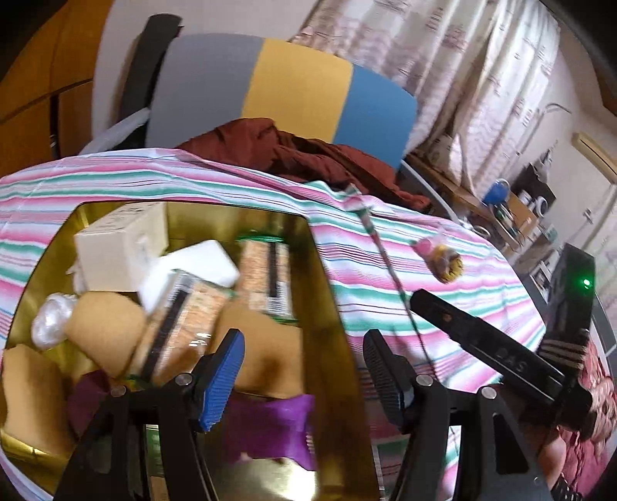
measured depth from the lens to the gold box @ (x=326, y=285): 19.7 cm
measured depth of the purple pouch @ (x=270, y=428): 12.4 cm
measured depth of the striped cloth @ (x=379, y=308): 26.9 cm
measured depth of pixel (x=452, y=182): 112.0 cm
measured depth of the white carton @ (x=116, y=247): 12.9 cm
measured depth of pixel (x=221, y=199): 31.1 cm
